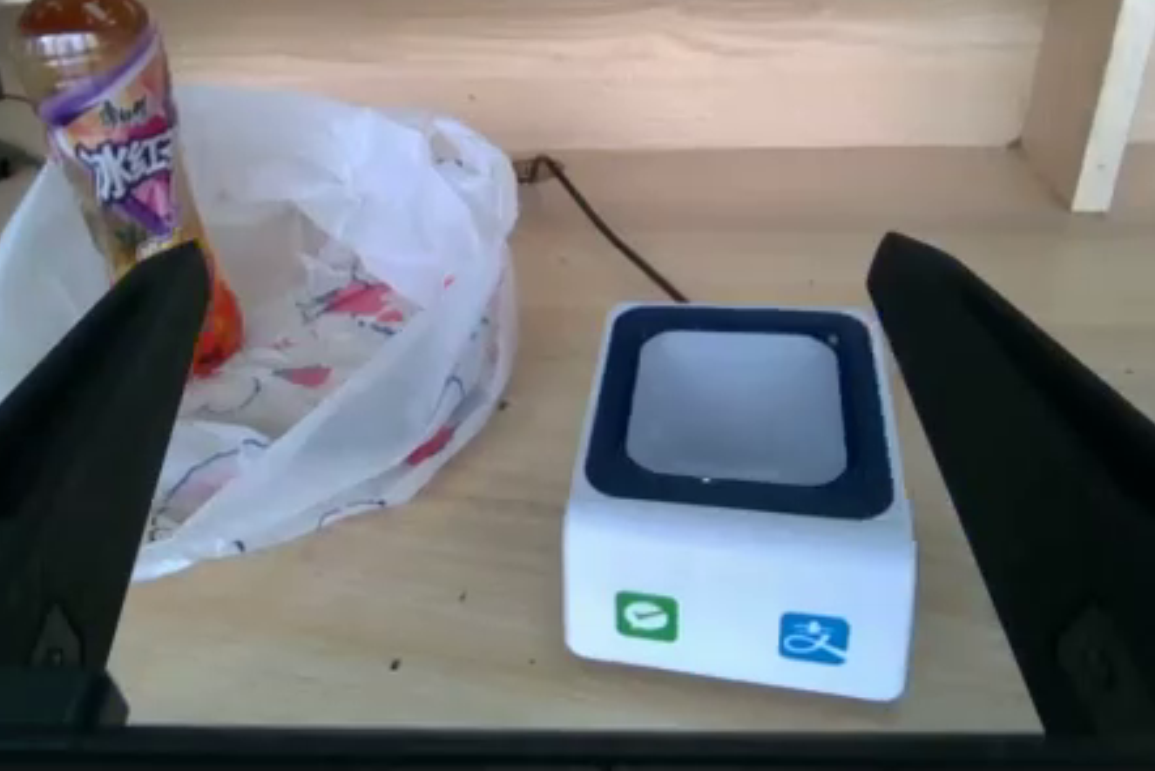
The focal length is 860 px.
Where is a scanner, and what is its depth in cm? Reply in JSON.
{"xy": [743, 495], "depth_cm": 25.7}
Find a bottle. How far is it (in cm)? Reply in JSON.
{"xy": [113, 139], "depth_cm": 39.5}
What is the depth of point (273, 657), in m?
0.300
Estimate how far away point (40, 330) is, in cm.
43.4
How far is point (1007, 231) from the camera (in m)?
0.484
